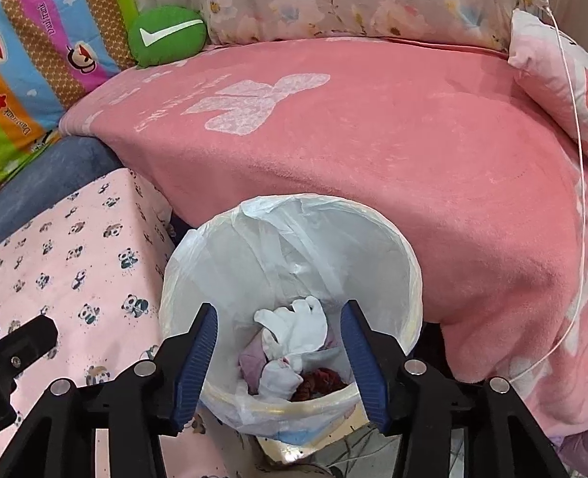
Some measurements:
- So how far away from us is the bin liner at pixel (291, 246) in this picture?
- 374 millimetres
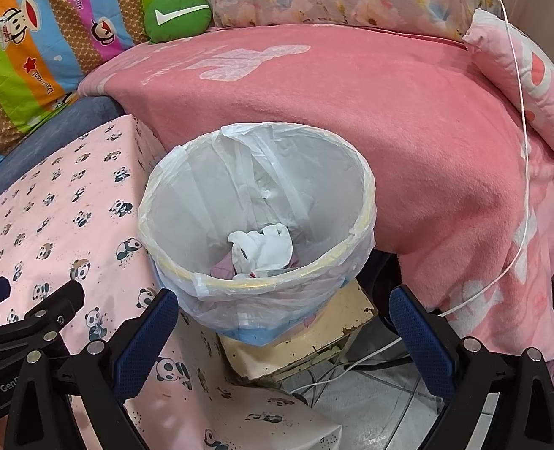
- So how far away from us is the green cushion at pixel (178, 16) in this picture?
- 883 millimetres
